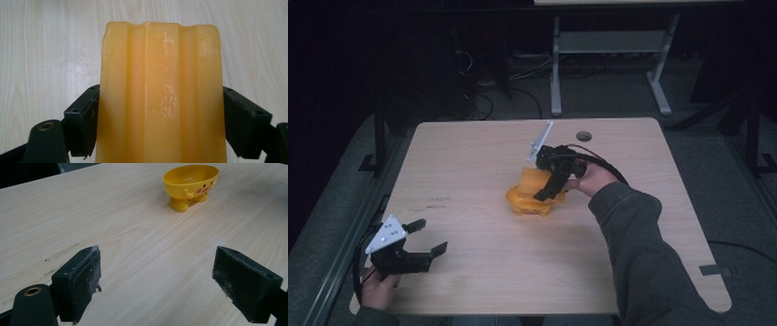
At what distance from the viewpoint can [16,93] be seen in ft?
0.67

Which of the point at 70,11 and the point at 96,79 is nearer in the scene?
the point at 96,79

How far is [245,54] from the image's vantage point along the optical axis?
0.744 ft

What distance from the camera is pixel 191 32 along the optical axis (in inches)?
3.32

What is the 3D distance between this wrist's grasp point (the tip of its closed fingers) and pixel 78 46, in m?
0.16

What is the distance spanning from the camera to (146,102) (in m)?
0.08

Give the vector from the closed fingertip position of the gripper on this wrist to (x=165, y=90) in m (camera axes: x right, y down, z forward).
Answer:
(0.003, -0.002, -0.035)

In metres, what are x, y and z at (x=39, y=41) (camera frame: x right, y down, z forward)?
(-0.158, -0.061, 0.221)

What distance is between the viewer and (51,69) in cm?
21.3

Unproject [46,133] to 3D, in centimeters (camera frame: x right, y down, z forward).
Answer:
(-3.9, 2.1, 5.8)

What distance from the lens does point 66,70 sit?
21.4 centimetres

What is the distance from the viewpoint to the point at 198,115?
7.7 centimetres

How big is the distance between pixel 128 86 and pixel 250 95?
213 millimetres

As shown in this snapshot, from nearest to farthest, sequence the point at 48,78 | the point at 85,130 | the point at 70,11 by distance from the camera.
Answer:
the point at 85,130, the point at 48,78, the point at 70,11

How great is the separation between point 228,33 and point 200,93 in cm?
20.3

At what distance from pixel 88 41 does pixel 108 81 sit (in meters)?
0.17

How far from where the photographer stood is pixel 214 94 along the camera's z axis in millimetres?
80

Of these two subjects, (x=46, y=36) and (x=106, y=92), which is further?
(x=46, y=36)

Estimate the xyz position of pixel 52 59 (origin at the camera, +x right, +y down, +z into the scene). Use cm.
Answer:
(-13.4, -3.2, 21.6)

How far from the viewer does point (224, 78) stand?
0.716 ft

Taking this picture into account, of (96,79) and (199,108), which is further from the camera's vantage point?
(96,79)

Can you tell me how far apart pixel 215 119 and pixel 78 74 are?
19.2 centimetres

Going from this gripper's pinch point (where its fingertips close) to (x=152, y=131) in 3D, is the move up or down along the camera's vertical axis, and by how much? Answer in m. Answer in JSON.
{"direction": "down", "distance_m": 0.019}

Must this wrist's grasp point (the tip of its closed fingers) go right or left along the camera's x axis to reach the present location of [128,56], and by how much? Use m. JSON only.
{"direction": "left", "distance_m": 0.017}

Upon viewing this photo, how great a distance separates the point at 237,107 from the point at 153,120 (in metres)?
0.04

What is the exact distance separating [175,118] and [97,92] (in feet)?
0.15

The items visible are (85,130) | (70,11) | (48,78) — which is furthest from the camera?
(70,11)
